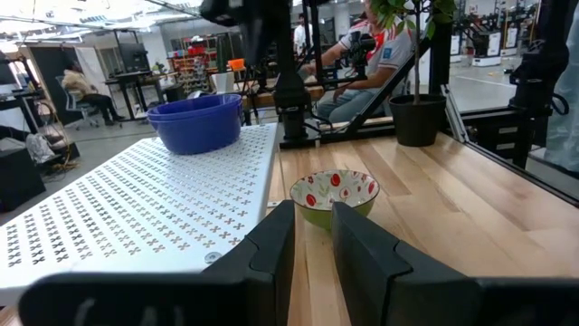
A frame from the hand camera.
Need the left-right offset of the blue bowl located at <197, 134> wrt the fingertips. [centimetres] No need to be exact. 13 centimetres left, approximately.
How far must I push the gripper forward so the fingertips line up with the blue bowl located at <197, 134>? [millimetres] About 268 millimetres.
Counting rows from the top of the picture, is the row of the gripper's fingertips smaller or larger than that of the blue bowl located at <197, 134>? The row number is larger for the gripper's fingertips.
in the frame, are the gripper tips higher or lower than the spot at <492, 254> In the frame, the gripper tips appear higher than the spot at <492, 254>.
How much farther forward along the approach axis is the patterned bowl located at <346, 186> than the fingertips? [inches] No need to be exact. The patterned bowl located at <346, 186> is 11 inches ahead.
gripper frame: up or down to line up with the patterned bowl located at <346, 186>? To aim directly at the patterned bowl located at <346, 186>, the end effector must shift, in its own frame, down.
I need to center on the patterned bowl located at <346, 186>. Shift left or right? Right for the patterned bowl located at <346, 186>.
